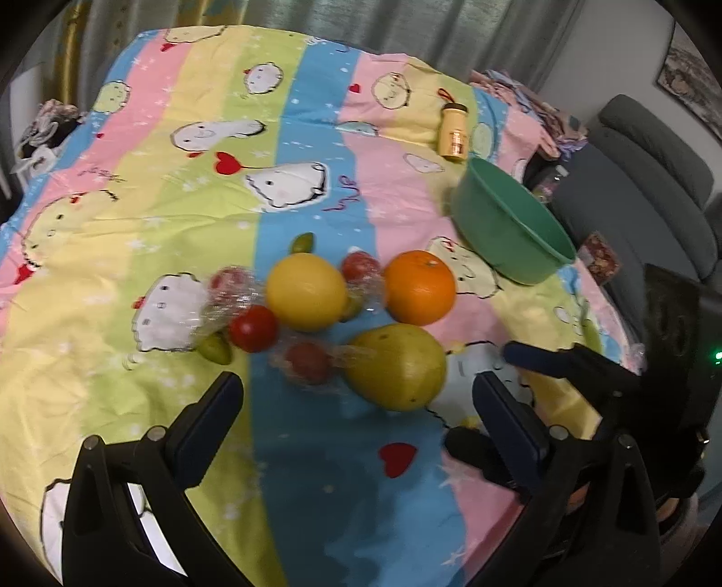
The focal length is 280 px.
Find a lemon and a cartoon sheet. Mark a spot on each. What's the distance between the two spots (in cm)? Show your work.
Lemon: at (307, 296), depth: about 17.4 cm
Cartoon sheet: at (221, 143), depth: about 30.7 cm
Difference in the image plane: about 26.5 cm
Depth difference = 30.7 - 17.4 = 13.3 cm
Distance = sqrt(difference in the image plane^2 + depth difference^2) = sqrt(26.5^2 + 13.3^2) = 29.7 cm
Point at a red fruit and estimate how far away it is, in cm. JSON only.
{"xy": [254, 328], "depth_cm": 16.6}
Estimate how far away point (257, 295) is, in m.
0.174
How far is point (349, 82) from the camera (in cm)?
46.0
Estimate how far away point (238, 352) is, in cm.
17.2
